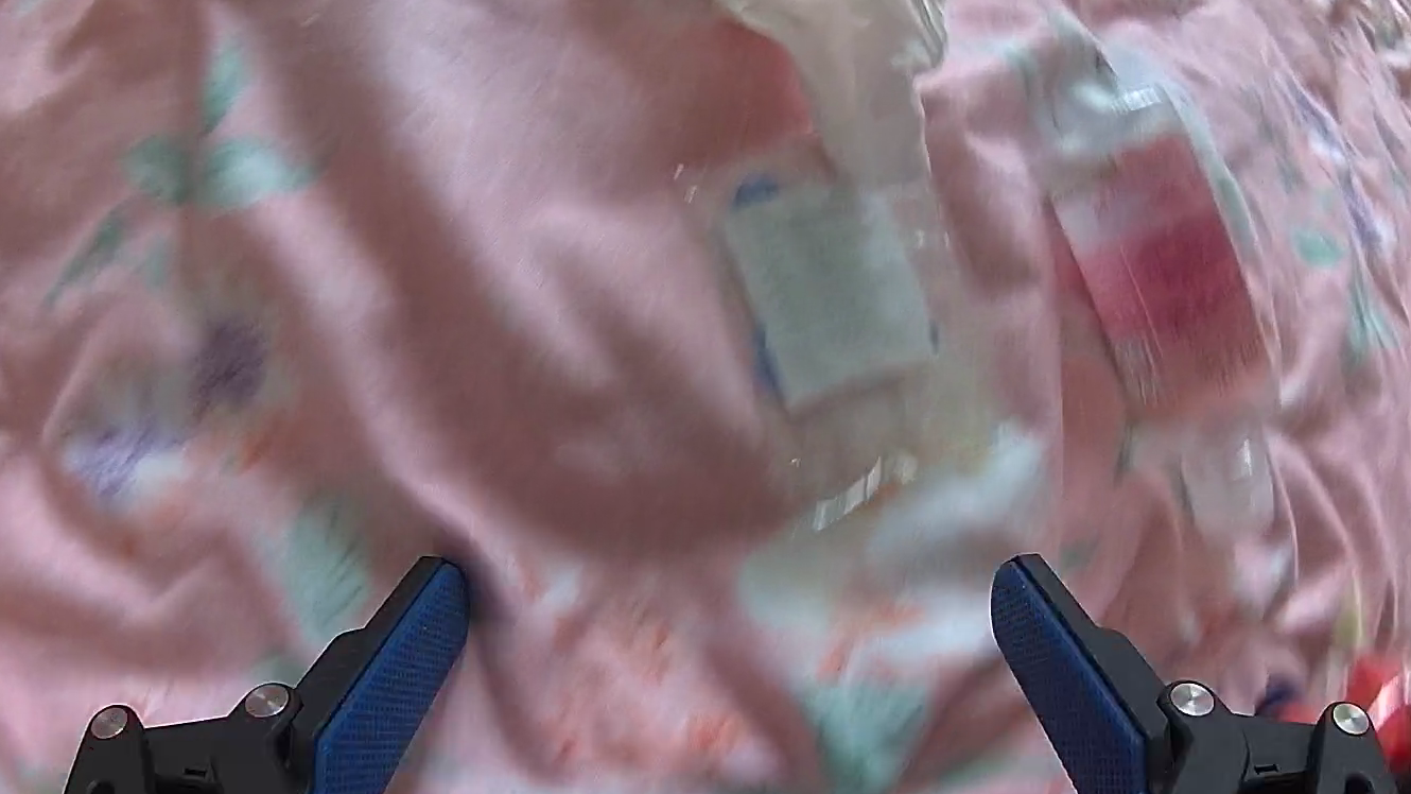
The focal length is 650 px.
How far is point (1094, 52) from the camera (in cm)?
15.9
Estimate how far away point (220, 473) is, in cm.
9.2
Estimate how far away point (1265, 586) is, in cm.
14.8
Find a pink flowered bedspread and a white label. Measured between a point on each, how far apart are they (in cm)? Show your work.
Pink flowered bedspread: at (294, 87), depth: about 10.2 cm
White label: at (836, 298), depth: about 12.5 cm
Difference across the image: about 11.7 cm
Depth difference = 12.5 - 10.2 = 2.3 cm
Straight-line distance = sqrt(difference across the image^2 + depth difference^2) = sqrt(11.7^2 + 2.3^2) = 11.9 cm
